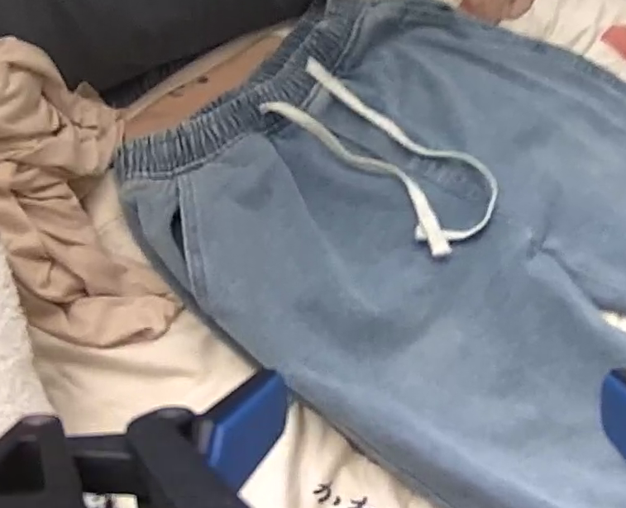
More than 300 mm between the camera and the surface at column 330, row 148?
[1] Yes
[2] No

1

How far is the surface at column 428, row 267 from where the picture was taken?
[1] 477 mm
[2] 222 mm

1

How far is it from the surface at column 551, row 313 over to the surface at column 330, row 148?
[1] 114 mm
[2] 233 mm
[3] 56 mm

2

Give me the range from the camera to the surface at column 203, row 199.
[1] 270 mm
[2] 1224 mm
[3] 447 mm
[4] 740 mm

3

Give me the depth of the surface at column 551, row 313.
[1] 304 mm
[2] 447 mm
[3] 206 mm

2

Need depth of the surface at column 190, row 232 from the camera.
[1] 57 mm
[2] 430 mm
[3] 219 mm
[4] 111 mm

2

